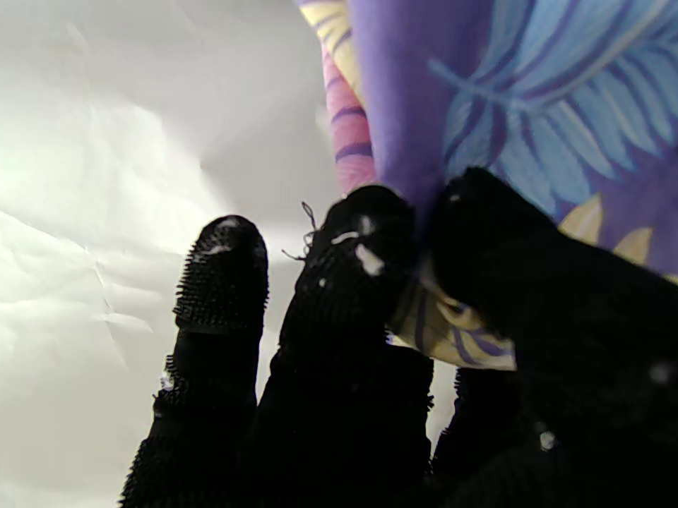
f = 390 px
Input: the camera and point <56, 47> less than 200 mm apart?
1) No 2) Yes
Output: 1)
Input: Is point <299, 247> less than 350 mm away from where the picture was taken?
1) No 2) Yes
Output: 1)
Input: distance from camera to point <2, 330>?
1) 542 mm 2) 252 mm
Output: 1)
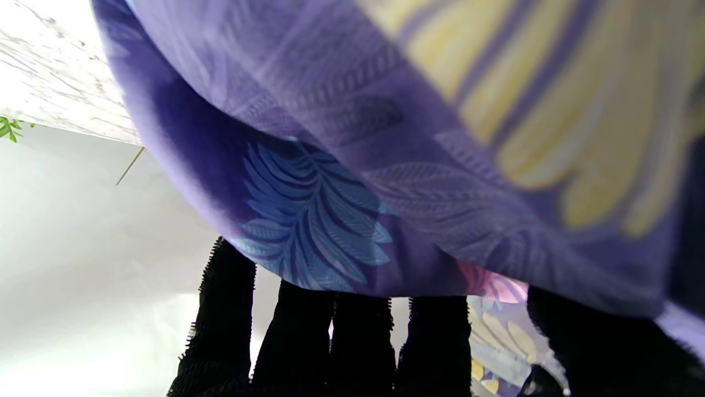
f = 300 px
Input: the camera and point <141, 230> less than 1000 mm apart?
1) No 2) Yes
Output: 2)
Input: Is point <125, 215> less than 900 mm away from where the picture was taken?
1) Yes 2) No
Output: 1)
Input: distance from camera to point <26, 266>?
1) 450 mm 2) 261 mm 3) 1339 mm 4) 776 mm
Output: 1)
